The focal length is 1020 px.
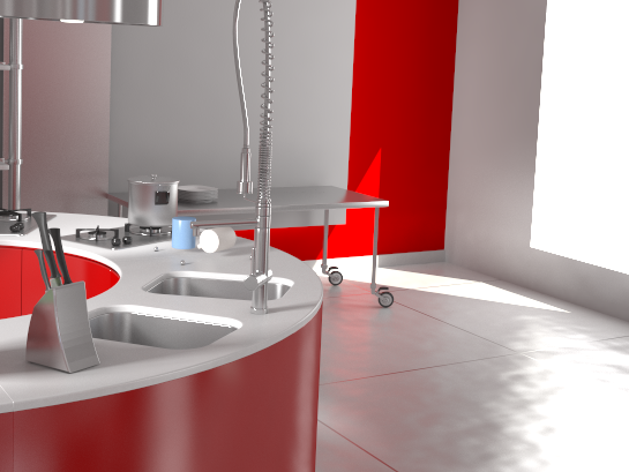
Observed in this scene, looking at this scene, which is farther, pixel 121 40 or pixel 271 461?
pixel 121 40

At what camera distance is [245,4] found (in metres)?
6.49

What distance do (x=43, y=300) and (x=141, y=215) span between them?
1.55 metres

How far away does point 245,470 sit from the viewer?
8.37ft

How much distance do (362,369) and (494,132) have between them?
2792 millimetres

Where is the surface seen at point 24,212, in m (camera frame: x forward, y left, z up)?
(4.25, 1.16, 0.10)

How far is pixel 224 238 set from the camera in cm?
348

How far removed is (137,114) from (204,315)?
3.72m

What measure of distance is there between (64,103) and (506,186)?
3.13 m

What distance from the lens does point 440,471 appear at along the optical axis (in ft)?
13.1

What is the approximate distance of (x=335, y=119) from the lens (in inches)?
274

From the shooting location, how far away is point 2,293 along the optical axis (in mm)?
3721

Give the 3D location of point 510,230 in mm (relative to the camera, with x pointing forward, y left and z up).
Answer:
(7283, -1411, 40)

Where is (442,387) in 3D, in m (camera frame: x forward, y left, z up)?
(4.99, -0.62, -0.73)

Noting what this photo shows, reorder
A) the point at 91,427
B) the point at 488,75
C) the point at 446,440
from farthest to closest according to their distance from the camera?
1. the point at 488,75
2. the point at 446,440
3. the point at 91,427

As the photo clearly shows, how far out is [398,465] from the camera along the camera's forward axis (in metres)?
4.04

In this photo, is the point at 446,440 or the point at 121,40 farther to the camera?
the point at 121,40

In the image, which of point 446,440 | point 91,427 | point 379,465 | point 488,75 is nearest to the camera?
point 91,427

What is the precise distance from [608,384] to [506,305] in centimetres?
161

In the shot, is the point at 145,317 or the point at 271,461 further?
the point at 145,317

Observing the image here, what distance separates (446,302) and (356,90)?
5.67 feet

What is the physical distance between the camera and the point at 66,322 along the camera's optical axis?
2284 millimetres

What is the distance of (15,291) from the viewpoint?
3710 mm
